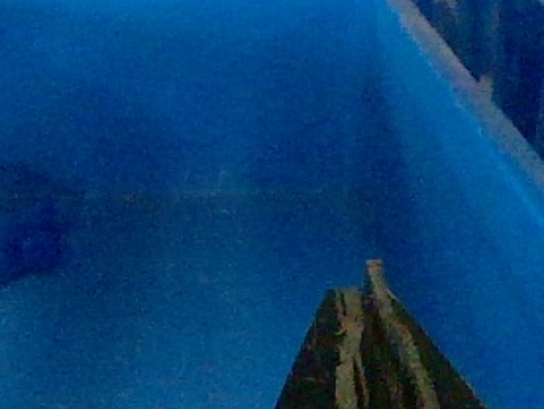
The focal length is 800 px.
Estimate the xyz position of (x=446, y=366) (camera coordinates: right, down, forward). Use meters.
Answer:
(0.019, 0.017, 0.086)

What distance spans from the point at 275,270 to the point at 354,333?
402mm

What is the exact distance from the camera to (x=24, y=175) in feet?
1.683

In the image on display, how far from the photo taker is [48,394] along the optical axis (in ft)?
1.336

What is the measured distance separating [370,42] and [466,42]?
233mm

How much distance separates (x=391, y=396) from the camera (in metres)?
0.090

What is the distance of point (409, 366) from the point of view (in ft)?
0.278

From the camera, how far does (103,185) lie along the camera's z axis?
0.565m

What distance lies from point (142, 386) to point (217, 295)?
0.081 m

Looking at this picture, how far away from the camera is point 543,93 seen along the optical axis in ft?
1.674

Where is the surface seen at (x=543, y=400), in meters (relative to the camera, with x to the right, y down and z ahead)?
(0.078, 0.056, 0.231)

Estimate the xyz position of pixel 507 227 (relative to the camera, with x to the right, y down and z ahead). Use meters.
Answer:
(0.076, 0.007, 0.258)

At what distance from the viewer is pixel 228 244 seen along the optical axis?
1.690ft

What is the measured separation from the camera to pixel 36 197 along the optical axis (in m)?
0.489

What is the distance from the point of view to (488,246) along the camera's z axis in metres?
0.280
